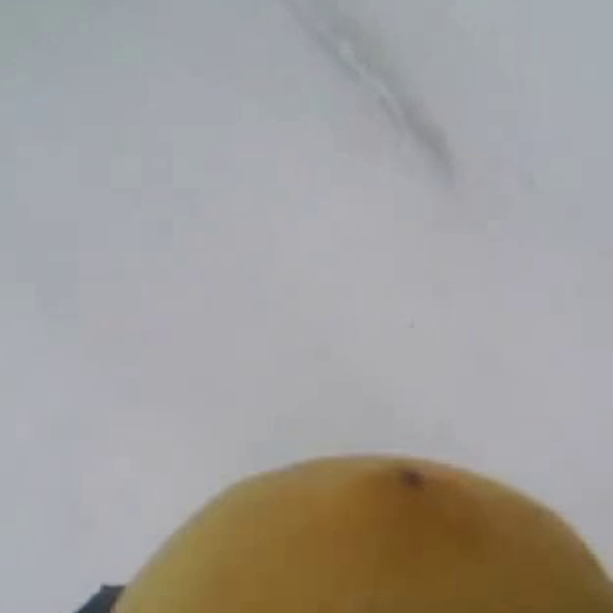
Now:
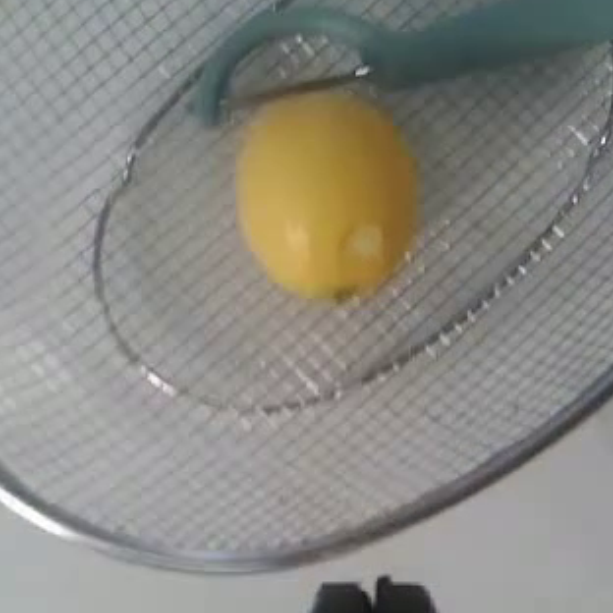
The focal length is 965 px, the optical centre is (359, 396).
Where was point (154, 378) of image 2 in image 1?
out of view
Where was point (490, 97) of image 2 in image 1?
out of view
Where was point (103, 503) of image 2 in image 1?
out of view
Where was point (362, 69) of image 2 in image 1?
out of view
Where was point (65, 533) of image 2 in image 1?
out of view
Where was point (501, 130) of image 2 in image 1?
out of view
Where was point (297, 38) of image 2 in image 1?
out of view
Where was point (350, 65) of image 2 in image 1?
out of view
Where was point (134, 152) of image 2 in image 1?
out of view
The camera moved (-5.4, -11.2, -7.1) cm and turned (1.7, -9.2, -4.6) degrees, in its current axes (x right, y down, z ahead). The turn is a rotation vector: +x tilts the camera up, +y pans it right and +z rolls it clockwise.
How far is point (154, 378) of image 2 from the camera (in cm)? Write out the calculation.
Same point in image 1: out of view, so can't triangulate
Depth by eye ≈ 33.1 cm
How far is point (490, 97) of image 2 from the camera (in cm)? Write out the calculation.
Same point in image 1: out of view, so can't triangulate
Depth by eye ≈ 34.6 cm
